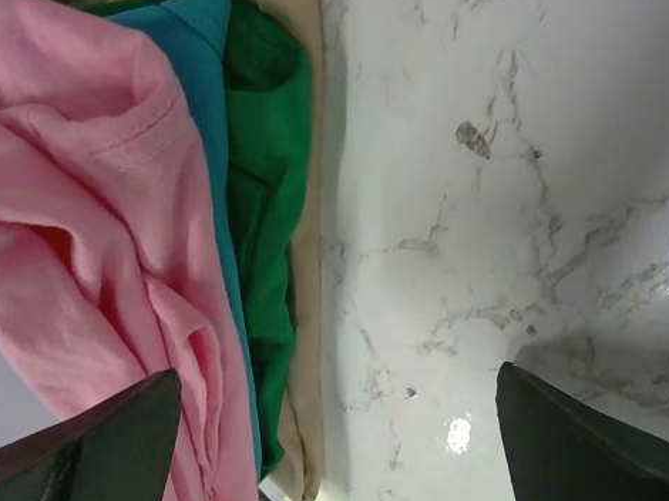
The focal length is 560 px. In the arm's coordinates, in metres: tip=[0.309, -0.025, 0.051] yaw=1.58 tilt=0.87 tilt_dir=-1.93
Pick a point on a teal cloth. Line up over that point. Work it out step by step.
Teal cloth: pixel (187, 23)
Spot straight below the gripper: (433, 325)
Offset right in the image ~ -0.059 m
Offset up in the image ~ 0.081 m
Image right, in the arm's axes = (cos(yaw), sin(yaw)) = (cos(1.58), sin(1.58)) = (-0.009, 1.000)
Image up, in the arm's axes = (-sin(yaw), cos(yaw)) = (-1.000, -0.009)
Move = offset right * image right + offset up * image up = -0.059 * (-0.009, 1.000) + 0.081 * (-1.000, -0.009) = (-0.080, -0.060) m
Goal = tip + move = (0.309, -0.025) + (-0.080, -0.060) = (0.229, -0.085) m
Distance to move = sqrt((-0.080)**2 + (-0.060)**2) = 0.100 m
Lined up already (within 0.02 m)? 0.100 >= 0.02, so no
